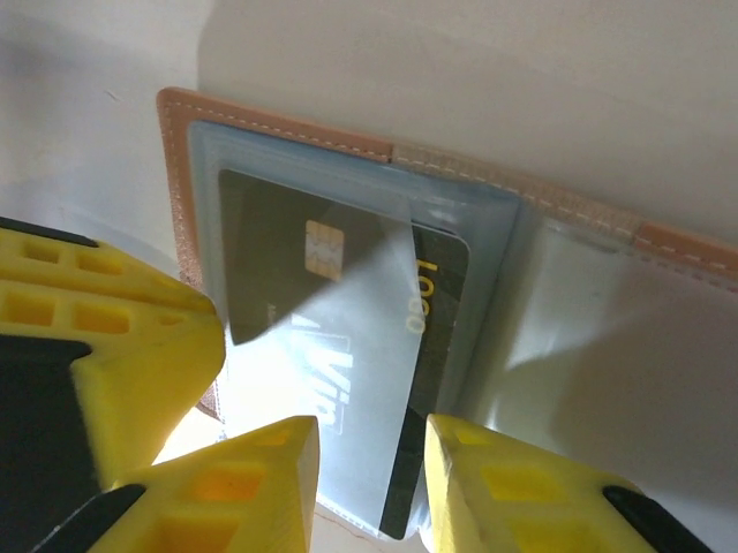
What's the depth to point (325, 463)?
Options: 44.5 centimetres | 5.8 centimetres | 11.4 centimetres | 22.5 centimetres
11.4 centimetres
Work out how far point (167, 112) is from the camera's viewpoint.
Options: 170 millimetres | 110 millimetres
110 millimetres
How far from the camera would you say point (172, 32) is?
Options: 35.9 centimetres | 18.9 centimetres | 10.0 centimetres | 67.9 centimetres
10.0 centimetres
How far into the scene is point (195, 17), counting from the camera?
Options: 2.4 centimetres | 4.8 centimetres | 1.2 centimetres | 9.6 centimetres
9.6 centimetres
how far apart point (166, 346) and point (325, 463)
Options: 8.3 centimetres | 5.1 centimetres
5.1 centimetres
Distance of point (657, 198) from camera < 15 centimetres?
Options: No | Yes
Yes
